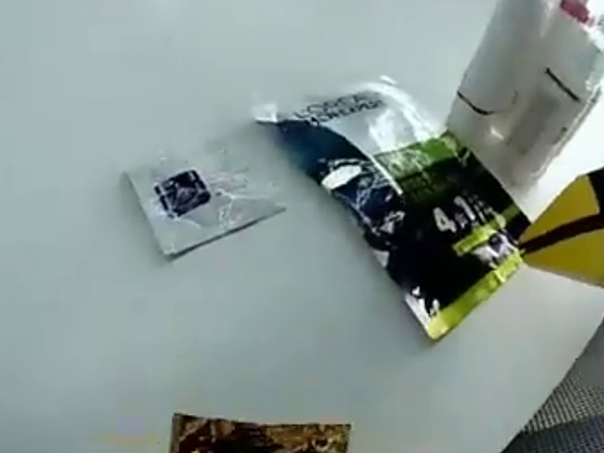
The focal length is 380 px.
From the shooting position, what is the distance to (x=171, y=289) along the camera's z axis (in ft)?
0.500

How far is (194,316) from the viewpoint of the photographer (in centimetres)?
14.8

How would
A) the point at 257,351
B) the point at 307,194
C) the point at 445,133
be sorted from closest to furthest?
1. the point at 257,351
2. the point at 307,194
3. the point at 445,133

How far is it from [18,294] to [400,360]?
0.177 metres

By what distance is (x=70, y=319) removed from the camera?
0.136 metres

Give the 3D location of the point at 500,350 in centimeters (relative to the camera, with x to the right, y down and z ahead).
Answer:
(10.2, 5.6, 16.4)

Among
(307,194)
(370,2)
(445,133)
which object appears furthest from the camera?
(370,2)

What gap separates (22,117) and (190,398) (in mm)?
223

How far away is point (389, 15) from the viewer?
0.366 metres

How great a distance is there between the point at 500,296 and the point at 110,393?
0.193 m

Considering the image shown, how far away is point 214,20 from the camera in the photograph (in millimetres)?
297

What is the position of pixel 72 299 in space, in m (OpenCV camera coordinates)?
(-0.100, 0.029, 0.141)

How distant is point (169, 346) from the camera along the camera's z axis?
139 millimetres

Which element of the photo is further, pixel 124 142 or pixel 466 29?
pixel 466 29

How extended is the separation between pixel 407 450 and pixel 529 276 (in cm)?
12.7

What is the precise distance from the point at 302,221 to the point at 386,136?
0.084 meters

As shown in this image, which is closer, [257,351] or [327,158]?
[257,351]

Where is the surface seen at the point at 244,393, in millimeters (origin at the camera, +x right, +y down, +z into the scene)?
(-21, 63, 133)

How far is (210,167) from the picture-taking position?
0.633 feet

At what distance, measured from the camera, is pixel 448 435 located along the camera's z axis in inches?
5.36

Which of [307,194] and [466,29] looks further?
[466,29]

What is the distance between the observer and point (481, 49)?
194mm

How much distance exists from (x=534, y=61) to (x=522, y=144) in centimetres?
5.7
